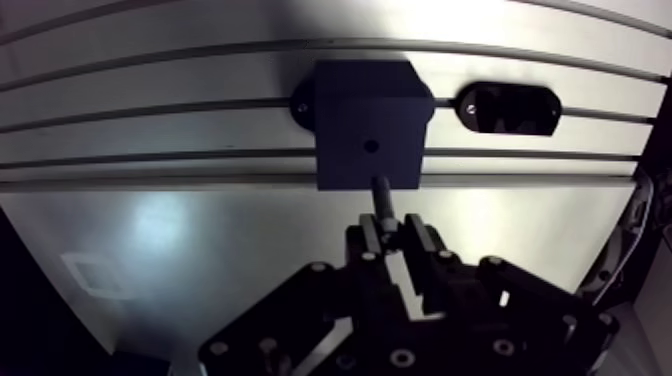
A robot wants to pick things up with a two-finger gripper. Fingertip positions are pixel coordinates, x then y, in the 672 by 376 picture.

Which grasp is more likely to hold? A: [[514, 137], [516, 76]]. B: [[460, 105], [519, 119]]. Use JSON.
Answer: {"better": "A", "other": "finger_hits_object"}

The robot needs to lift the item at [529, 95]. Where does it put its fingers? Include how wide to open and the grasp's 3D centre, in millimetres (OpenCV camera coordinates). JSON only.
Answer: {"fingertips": [[516, 143], [524, 68]], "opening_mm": 73, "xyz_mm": [172, -72, 294]}

